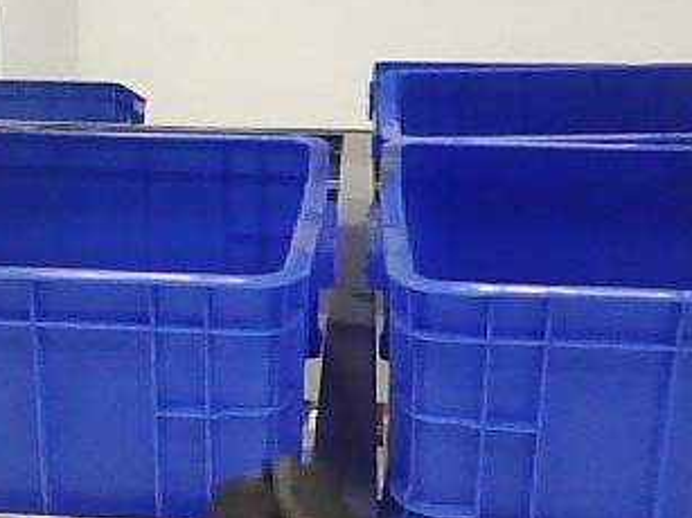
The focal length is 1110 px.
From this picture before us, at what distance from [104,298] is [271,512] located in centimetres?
48.3

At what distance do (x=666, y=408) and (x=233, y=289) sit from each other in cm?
22.7

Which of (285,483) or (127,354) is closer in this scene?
(285,483)

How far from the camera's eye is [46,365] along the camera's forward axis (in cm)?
58.4

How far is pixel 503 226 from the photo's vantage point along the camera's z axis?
86.2cm

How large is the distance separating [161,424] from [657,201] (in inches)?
17.31

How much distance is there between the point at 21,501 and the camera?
0.615m

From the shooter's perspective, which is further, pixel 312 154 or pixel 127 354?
pixel 312 154

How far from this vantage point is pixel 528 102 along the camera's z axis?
3.760 feet

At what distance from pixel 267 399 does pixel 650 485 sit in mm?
204

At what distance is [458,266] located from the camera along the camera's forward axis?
2.867 ft

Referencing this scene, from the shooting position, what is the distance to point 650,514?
60.2 cm

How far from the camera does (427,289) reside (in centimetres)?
56.2

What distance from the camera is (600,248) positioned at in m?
0.865

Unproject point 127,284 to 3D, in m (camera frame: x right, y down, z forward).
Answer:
(-0.113, 0.013, 0.565)

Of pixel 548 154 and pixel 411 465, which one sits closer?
pixel 411 465

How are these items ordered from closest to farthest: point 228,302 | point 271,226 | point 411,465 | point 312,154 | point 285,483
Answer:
1. point 285,483
2. point 228,302
3. point 411,465
4. point 312,154
5. point 271,226

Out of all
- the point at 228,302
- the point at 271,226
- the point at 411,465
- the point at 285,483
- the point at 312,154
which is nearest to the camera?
the point at 285,483

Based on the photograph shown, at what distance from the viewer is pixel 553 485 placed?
0.599m

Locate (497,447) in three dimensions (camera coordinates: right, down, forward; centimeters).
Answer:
(7.8, 9.9, 59.2)

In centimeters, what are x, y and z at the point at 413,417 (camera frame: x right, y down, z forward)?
(3.5, 8.4, 59.3)

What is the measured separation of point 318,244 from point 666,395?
20.1 centimetres

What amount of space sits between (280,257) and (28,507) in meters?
0.319
